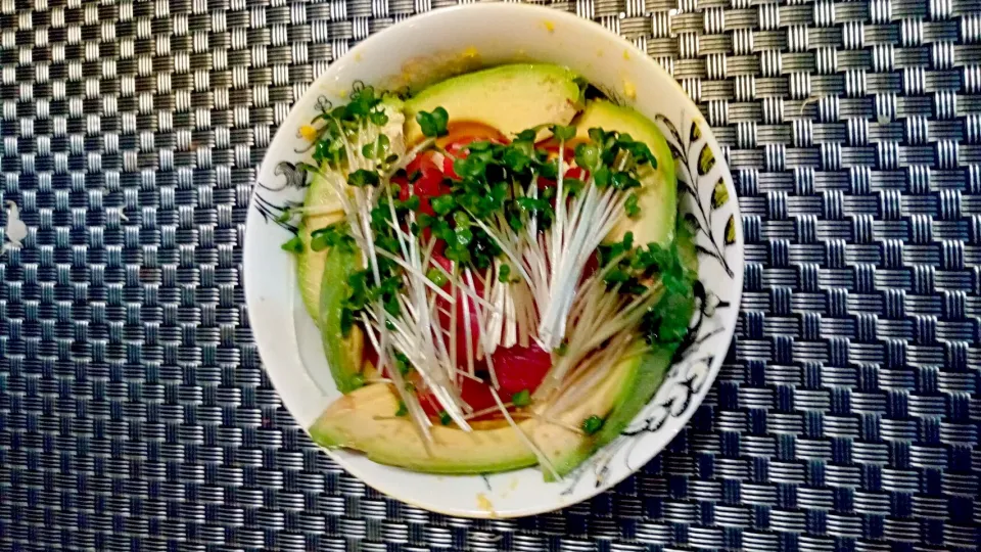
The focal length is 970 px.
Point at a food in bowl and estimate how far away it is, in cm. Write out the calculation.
Location: (492, 269)
Endpoints: (467, 471), (513, 66)
Apparent size = √((513 - 467)² + (471 - 66)²) = 408 px
Real size ≈ 12.0 cm
Distance = focal length × real size / apparent size = 970 × 12.0 / 408 = 28.5 cm
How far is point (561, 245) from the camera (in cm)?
28.5
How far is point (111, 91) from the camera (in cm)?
36.7
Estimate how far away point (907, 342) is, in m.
0.318
